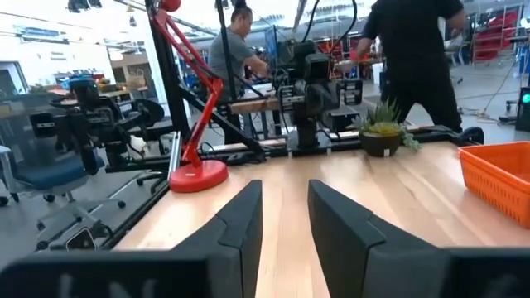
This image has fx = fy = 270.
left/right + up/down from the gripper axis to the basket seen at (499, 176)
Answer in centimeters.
right 32.9cm and down 11.6cm
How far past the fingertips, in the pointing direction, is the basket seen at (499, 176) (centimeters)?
24.8cm
